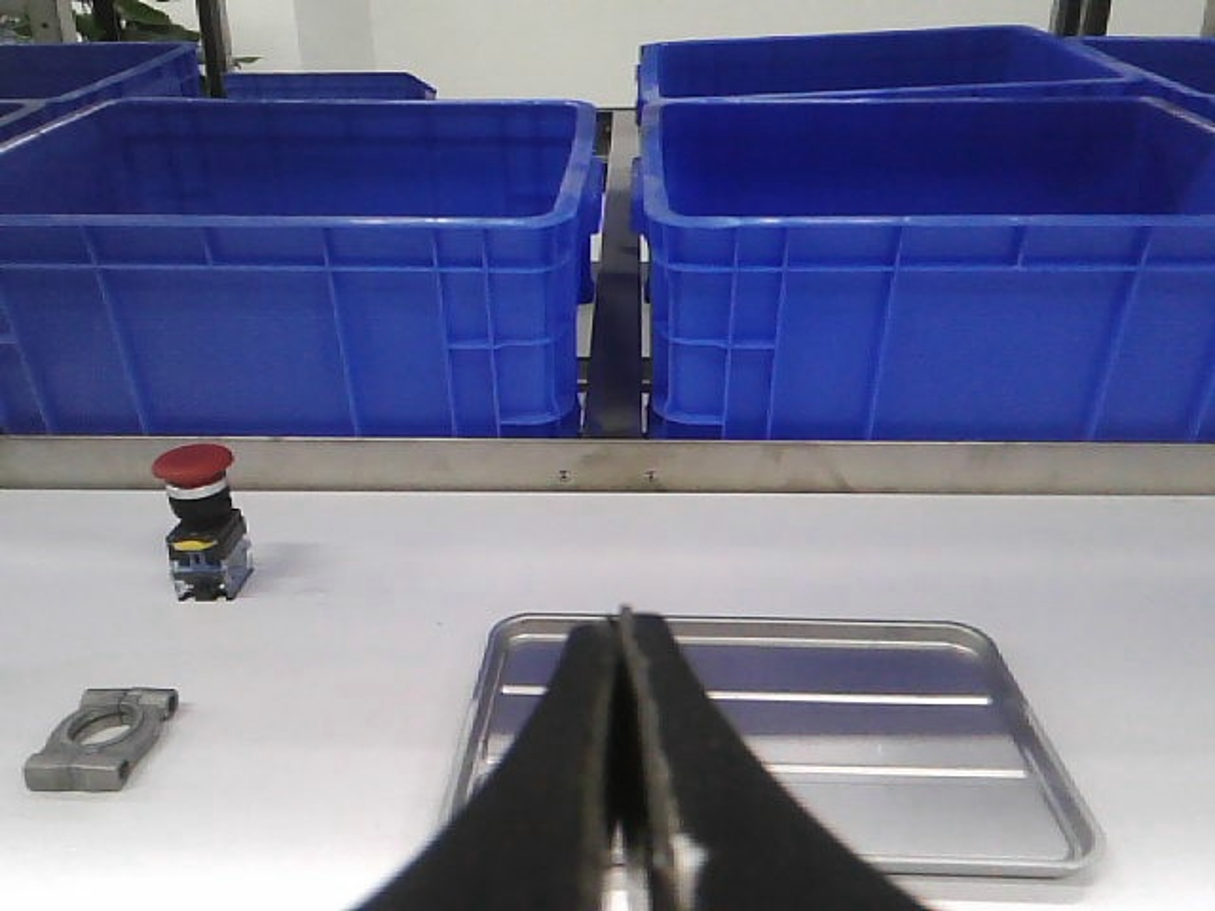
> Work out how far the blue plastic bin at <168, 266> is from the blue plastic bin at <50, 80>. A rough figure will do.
58 centimeters
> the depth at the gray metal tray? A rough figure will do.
37 centimeters
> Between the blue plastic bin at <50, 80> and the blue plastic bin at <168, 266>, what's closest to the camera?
The blue plastic bin at <168, 266>
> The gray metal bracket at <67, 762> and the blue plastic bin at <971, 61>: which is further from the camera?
The blue plastic bin
